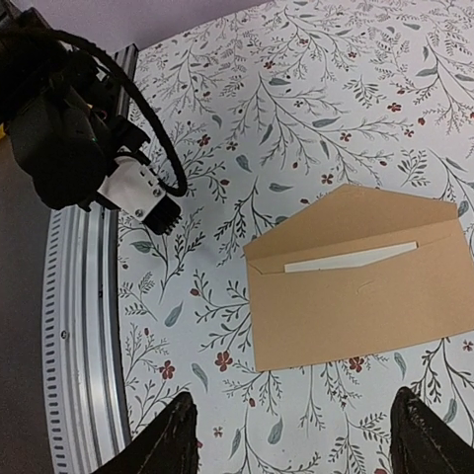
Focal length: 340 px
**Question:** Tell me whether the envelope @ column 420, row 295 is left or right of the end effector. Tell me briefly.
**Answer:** The envelope @ column 420, row 295? right.

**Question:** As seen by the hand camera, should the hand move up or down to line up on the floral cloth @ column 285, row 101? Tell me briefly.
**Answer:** Up, as the camera sees it.

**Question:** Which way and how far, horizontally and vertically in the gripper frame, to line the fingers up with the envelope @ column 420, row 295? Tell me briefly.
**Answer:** Go 11.9 cm right and 8.5 cm down.

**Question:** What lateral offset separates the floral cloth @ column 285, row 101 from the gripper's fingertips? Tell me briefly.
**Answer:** 0.3 cm left, roughly.

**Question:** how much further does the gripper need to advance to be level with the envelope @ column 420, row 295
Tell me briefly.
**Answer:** I'd say 17.3 cm.

